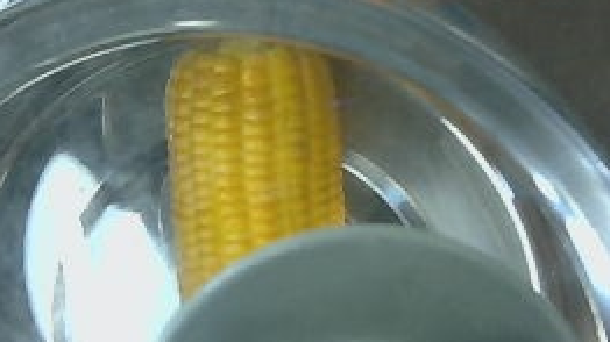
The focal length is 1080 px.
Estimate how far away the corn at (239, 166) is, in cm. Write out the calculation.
Physical span ≈ 4.8 cm
Endpoints: (168, 171), (340, 161)
Span in pixels = √((340 - 168)² + (171 - 161)²) = 172 px
Depth = focal length × physical span / span in pixels = 1080 × 4.8 / 172 = 30.1 cm
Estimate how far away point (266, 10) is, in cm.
24.0
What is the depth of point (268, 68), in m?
0.287
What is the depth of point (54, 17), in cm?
21.9
